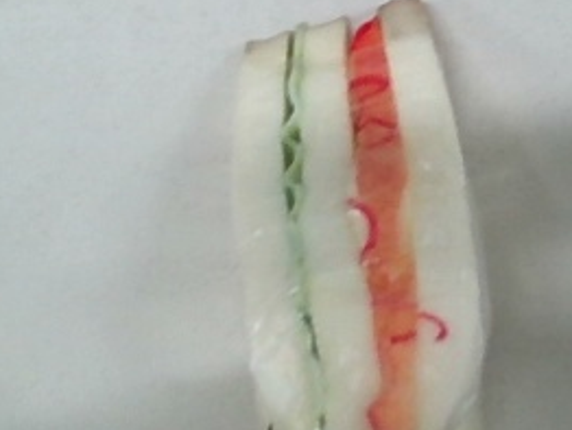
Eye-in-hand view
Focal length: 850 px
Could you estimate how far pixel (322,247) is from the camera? 166 mm.
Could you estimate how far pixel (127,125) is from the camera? 227 mm.
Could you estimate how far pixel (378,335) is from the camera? 157 mm.
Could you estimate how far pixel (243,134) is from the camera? 185 mm.
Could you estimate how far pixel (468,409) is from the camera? 153 mm.
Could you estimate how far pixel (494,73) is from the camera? 209 mm.
